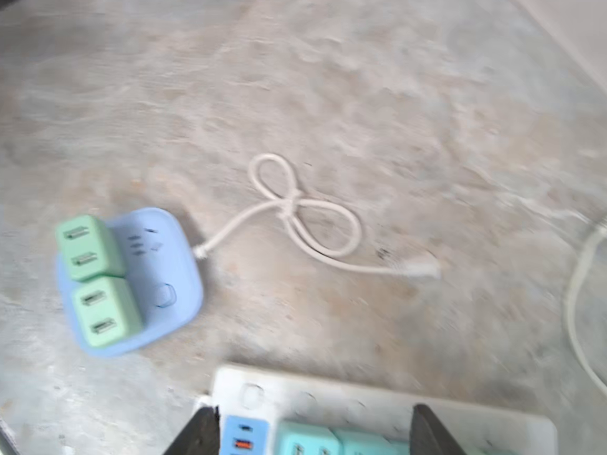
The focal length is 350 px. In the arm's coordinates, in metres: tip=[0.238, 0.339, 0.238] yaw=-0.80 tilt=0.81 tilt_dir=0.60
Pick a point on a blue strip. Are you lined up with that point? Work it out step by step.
Blue strip: pixel (169, 261)
Where the gripper would land, going straight down: (266, 372)
Offset right in the image: about -0.083 m
Offset up in the image: about 0.079 m
Image right, in the arm's axes = (cos(yaw), sin(yaw)) = (cos(-0.80), sin(-0.80)) = (0.697, -0.717)
Image up, in the arm's axes = (-sin(yaw), cos(yaw)) = (0.717, 0.697)
Move = offset right * image right + offset up * image up = -0.083 * (0.697, -0.717) + 0.079 * (0.717, 0.697) = (-0.001, 0.115) m
Goal = tip + move = (0.238, 0.339) + (-0.001, 0.115) = (0.237, 0.454) m
Length of the move = sqrt((-0.001)^2 + 0.115^2) = 0.115 m
Lined up (within 0.02 m)? 0.115 >= 0.02, so no
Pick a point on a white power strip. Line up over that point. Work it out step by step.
White power strip: pixel (365, 397)
Where the gripper would land, going straight down: (266, 372)
Offset right in the image: about 0.084 m
Offset up in the image: about -0.019 m
Image right, in the arm's axes = (cos(yaw), sin(yaw)) = (cos(-0.80), sin(-0.80)) = (0.697, -0.717)
Image up, in the arm's axes = (-sin(yaw), cos(yaw)) = (0.717, 0.697)
Move = offset right * image right + offset up * image up = 0.084 * (0.697, -0.717) + (-0.019) * (0.717, 0.697) = (0.045, -0.073) m
Goal = tip + move = (0.238, 0.339) + (0.045, -0.073) = (0.283, 0.266) m
Length of the move = sqrt(0.045^2 + (-0.073)^2) = 0.086 m
Lined up before the move (within 0.02 m)? 0.086 >= 0.02, so no
